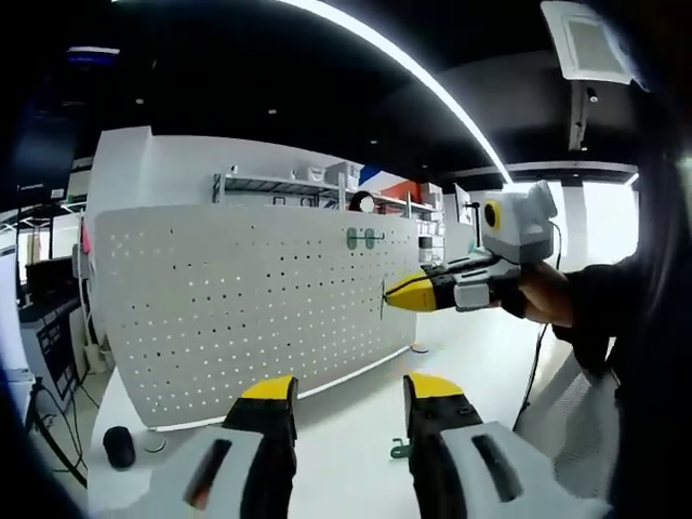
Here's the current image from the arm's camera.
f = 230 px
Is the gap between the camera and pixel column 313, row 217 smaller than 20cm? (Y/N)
N.
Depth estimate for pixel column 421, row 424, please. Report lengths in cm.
Approx. 6.6cm.
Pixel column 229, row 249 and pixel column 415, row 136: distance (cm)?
Approx. 364.9cm.
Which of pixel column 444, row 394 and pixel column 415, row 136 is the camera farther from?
Pixel column 415, row 136.
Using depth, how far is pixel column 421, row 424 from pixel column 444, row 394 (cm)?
Approx. 2.3cm.
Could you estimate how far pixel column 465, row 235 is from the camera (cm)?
Approx. 473.6cm.
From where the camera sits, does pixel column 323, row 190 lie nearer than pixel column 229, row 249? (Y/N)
N.
